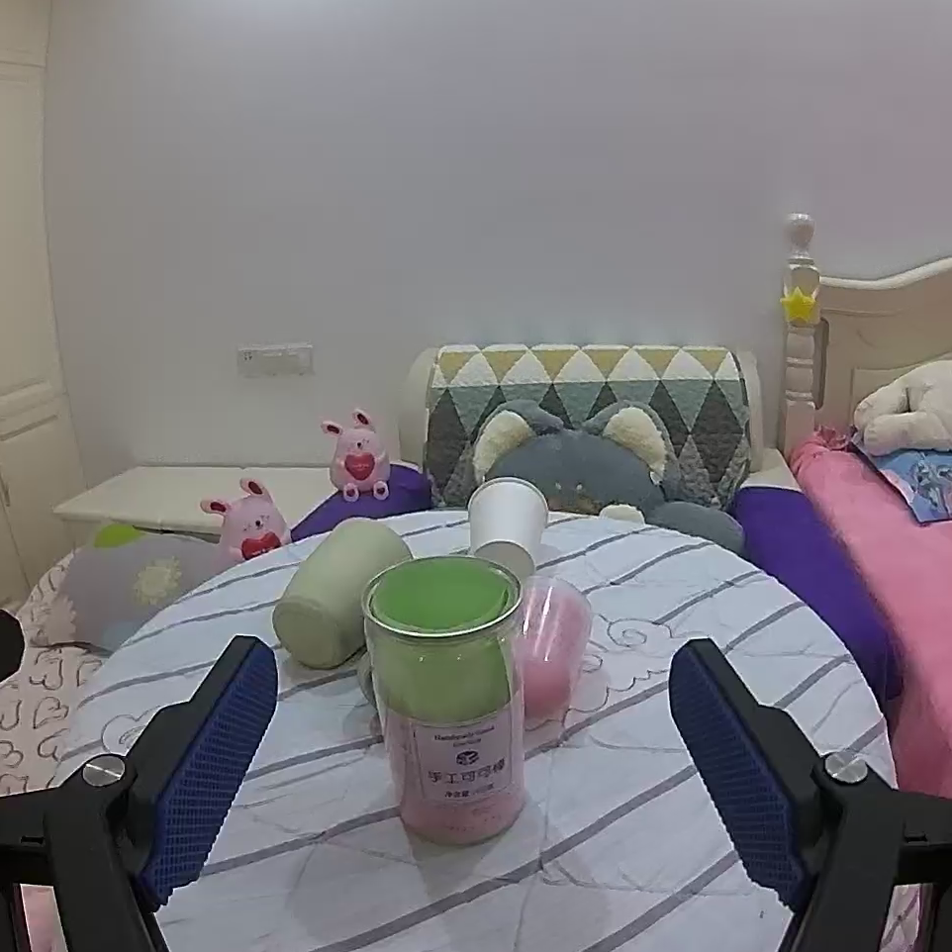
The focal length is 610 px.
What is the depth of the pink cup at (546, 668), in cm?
37.8
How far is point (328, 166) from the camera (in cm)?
131.2
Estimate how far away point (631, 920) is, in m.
0.208
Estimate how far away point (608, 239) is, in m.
1.217
